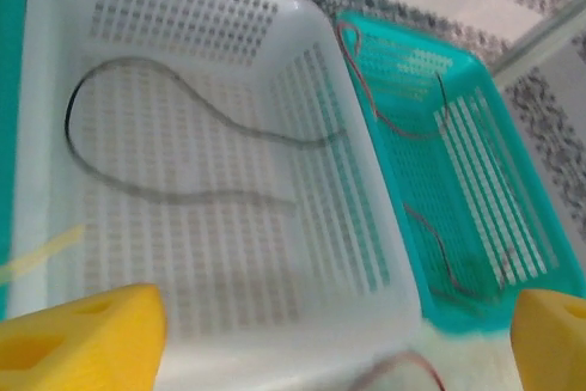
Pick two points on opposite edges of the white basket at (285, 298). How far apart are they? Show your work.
Physical span ≈ 26.4 cm
Edge pixels: (17, 166), (384, 186)
Span in pixels = √((384 - 17)² + (186 - 166)²) = 368 px
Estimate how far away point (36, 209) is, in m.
0.247
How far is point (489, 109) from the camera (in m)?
0.626
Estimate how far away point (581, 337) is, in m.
0.071
